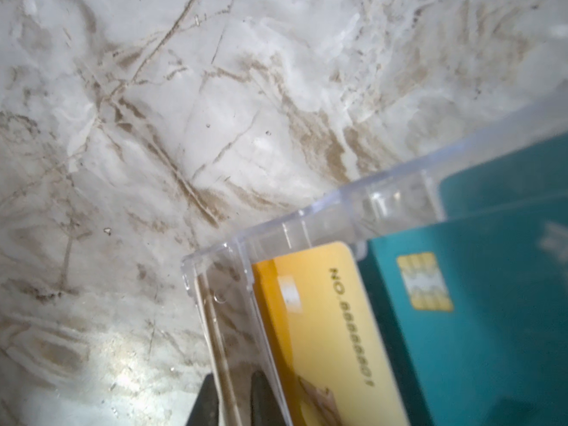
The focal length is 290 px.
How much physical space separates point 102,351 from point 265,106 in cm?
13.4

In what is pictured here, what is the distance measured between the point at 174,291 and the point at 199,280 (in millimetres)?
13

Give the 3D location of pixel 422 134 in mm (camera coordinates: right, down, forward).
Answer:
(59, -32, 141)

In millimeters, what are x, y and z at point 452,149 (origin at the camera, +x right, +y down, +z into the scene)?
(71, -25, 141)

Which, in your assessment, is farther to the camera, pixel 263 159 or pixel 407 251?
pixel 263 159

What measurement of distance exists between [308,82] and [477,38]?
75 mm

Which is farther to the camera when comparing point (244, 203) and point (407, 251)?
point (244, 203)

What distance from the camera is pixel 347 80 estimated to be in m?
0.142

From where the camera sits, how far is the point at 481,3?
0.148 metres

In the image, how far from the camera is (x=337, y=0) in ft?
0.478

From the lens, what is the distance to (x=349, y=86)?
14.2 centimetres

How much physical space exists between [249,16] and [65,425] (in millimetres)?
204

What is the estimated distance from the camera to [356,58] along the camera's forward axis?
0.143 m

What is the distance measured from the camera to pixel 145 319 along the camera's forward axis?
126 millimetres

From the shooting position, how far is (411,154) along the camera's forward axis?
0.140 metres

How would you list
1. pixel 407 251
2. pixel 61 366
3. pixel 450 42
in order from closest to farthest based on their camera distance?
1. pixel 407 251
2. pixel 61 366
3. pixel 450 42

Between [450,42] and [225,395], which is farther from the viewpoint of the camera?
[450,42]

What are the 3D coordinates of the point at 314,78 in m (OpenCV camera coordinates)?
(0.013, -0.059, 0.141)

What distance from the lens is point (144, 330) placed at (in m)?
0.125

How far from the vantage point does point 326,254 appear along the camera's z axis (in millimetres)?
72

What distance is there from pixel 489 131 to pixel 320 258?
0.370 feet

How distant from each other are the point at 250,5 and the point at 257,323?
0.142 metres

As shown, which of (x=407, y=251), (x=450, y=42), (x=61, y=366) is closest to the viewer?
(x=407, y=251)
